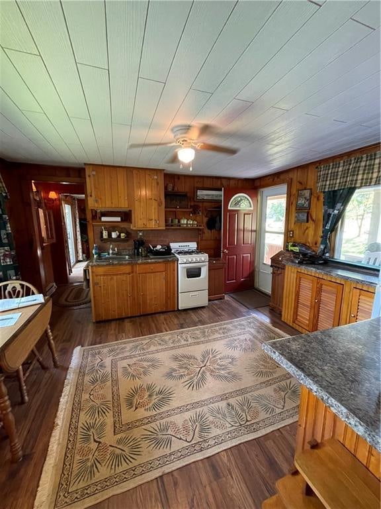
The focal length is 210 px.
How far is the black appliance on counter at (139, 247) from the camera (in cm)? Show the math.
Edges: (139, 238), (139, 256)
Real size ~ 34.1 cm
Size in pixels = 256 - 238 = 18 px
Distance from the camera = focal length * real size / size in pixels = 210 * 34.1 / 18 = 397.8 cm
